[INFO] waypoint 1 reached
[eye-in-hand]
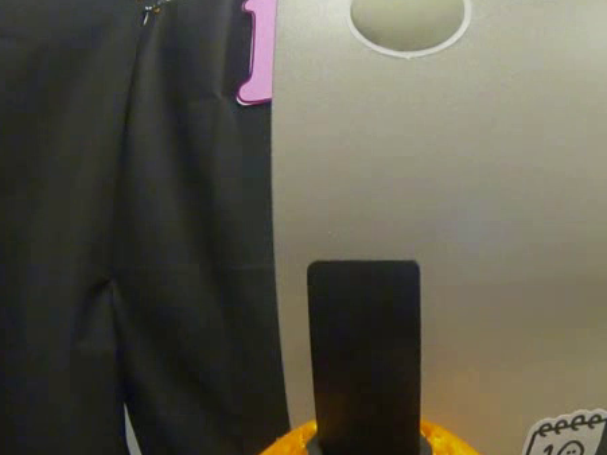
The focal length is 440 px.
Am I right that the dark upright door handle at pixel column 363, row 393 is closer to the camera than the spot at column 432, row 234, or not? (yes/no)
Yes.
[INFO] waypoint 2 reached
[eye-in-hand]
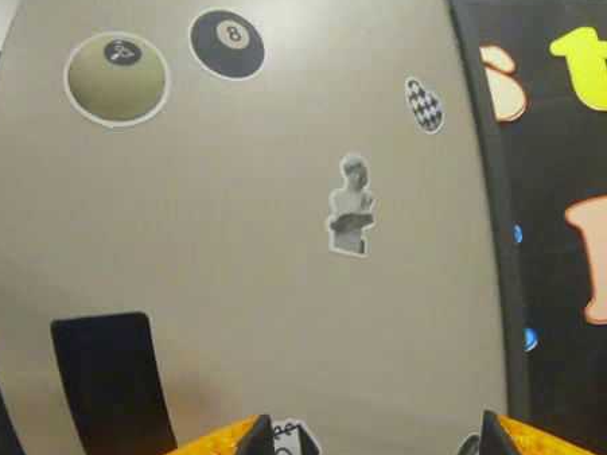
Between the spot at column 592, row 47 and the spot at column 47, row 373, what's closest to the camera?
The spot at column 47, row 373.
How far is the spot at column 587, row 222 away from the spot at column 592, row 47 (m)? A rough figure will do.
0.54 m.
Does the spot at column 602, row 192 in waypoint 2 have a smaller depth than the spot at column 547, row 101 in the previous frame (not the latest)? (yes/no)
No.
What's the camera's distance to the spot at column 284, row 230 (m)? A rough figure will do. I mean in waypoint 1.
0.15 m.
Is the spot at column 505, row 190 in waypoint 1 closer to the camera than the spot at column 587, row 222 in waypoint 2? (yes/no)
Yes.
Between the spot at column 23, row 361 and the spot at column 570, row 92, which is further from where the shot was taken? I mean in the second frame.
The spot at column 570, row 92.
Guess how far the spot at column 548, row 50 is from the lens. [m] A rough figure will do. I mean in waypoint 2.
0.84 m.
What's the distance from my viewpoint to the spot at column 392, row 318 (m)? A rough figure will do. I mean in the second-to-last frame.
0.11 m.
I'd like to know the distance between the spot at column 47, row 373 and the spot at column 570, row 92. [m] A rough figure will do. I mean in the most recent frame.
1.07 m.
